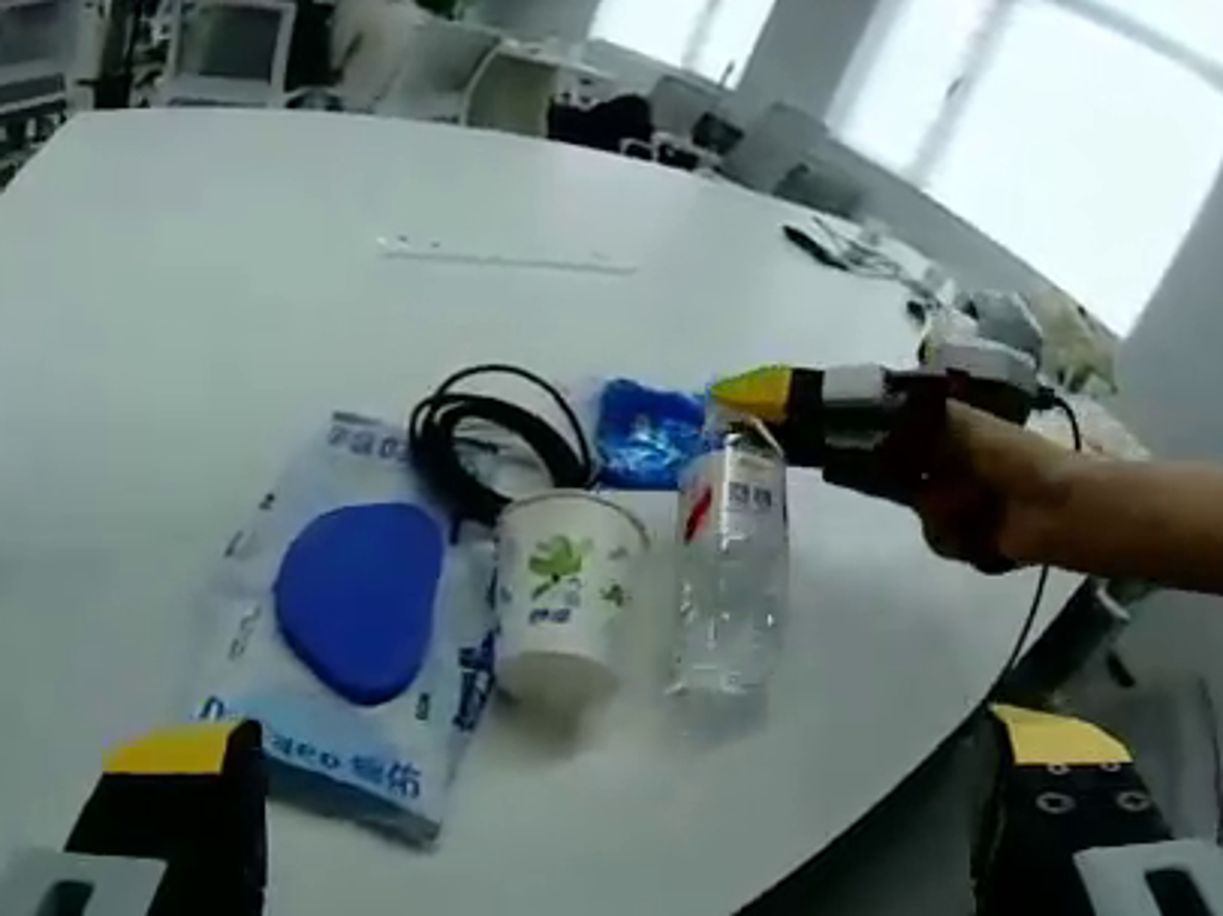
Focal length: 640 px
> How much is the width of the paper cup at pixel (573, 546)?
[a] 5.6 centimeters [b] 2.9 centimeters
a
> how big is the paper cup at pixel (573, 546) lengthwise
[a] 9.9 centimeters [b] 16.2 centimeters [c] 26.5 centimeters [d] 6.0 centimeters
a
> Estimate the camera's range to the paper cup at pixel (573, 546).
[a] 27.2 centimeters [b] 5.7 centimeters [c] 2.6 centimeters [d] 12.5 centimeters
a
